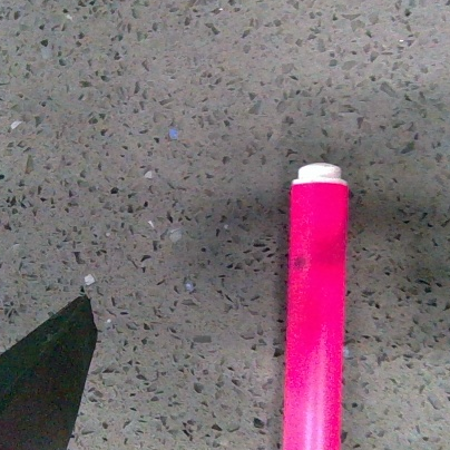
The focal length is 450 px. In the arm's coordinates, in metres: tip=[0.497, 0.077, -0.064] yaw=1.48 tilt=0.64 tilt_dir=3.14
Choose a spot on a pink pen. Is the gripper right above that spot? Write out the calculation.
Pink pen: at (318, 320)
Where the gripper would land: (264, 301)
Gap right in the picture: about 0.013 m
Gap up in the picture: about -0.005 m
Picture right, in the arm's axes = (cos(yaw), sin(yaw)) = (cos(1.48), sin(1.48)) = (0.091, 0.996)
Picture up, in the arm's axes = (-sin(yaw), cos(yaw)) = (-0.996, 0.091)
Move = gap right * picture right + gap up * picture up = 0.013 * (0.091, 0.996) + (-0.005) * (-0.996, 0.091) = (0.006, 0.012) m
Goal = tip + move = (0.497, 0.077) + (0.006, 0.012) = (0.503, 0.089) m
Length of the move = sqrt(0.006^2 + 0.012^2) = 0.013 m
Lined up (within 0.02 m)? 0.013 < 0.02, so yes
